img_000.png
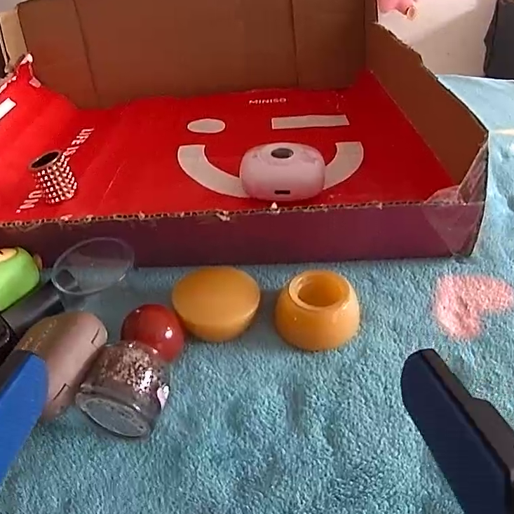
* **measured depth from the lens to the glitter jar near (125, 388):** 13.9 cm.
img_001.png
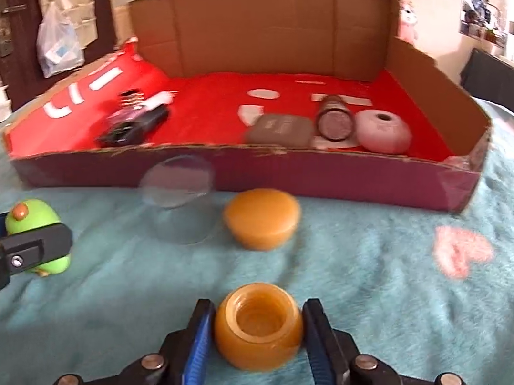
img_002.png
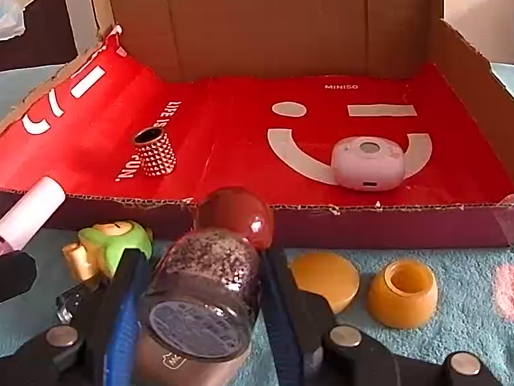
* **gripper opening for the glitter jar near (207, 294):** 2.8 cm.
